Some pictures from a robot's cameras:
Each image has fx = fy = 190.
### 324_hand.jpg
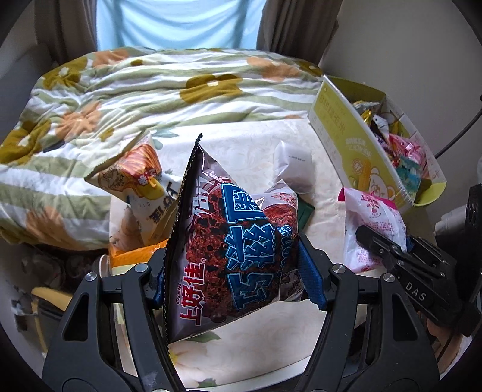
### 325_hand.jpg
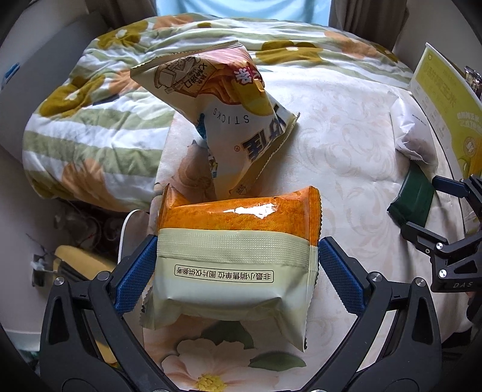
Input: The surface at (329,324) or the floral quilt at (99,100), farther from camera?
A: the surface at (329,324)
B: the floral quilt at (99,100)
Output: B
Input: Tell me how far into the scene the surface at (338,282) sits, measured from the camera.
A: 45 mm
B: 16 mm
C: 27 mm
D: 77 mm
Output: D
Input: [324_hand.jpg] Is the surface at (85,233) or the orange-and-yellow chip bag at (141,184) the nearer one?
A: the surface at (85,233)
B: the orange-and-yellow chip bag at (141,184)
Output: B
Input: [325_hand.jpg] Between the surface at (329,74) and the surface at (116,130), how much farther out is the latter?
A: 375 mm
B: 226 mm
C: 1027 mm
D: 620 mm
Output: B
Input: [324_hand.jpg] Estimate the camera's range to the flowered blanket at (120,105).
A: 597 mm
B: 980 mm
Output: A
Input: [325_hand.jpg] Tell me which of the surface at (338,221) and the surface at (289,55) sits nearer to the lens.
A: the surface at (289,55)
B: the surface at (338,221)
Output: B
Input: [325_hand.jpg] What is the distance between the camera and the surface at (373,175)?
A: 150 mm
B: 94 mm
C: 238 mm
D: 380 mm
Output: A
